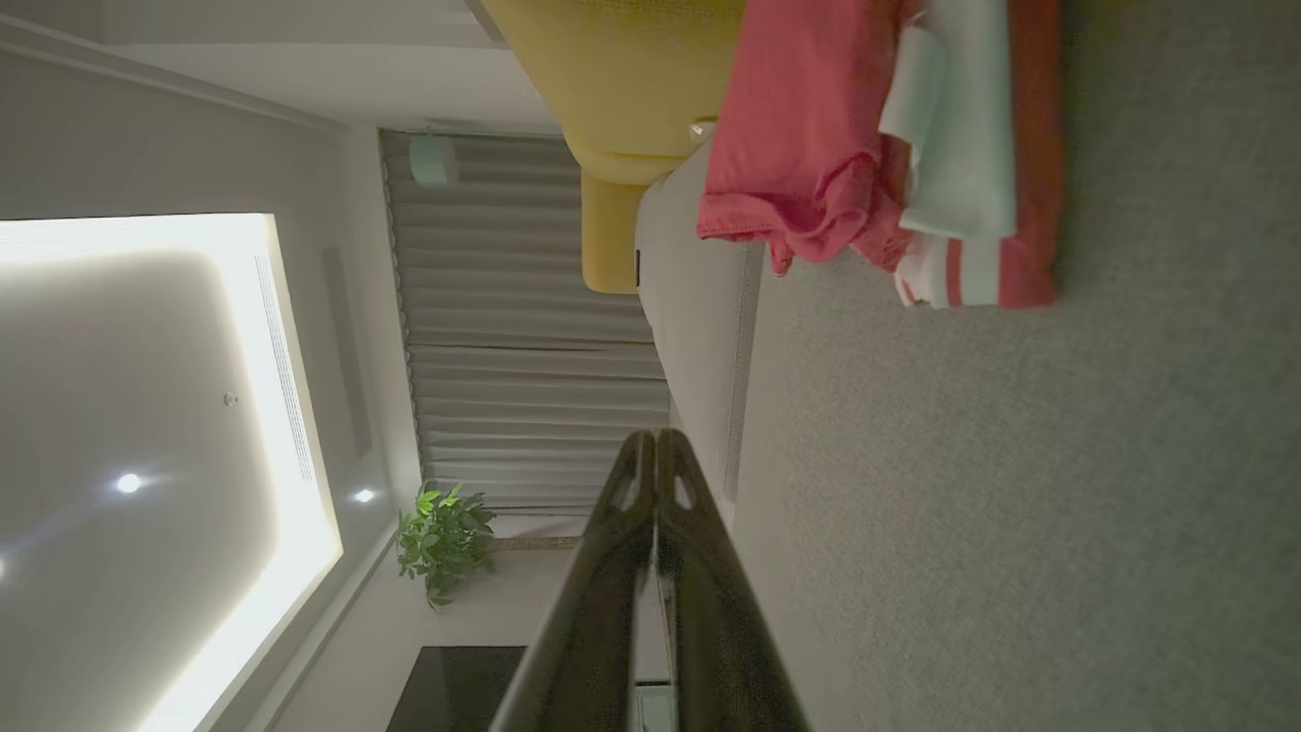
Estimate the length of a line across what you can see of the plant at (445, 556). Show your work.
Actual span ≈ 76.9 cm
Edges: (444, 605), (448, 494)
Span in the image = √((448 − 444)² + (605 − 494)²) = 111 px
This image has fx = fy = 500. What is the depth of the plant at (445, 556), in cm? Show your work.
Distance = focal length × actual span ÷ span in the image = 500 × 76.9 ÷ 111 = 346.4 cm
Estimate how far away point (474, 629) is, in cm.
319.4
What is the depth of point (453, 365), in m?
3.953
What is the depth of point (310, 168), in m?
3.067
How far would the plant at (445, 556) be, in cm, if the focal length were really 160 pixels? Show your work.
Distance = focal length × actual span ÷ span in the image = 160 × 76.9 ÷ 111 = 110.8 cm
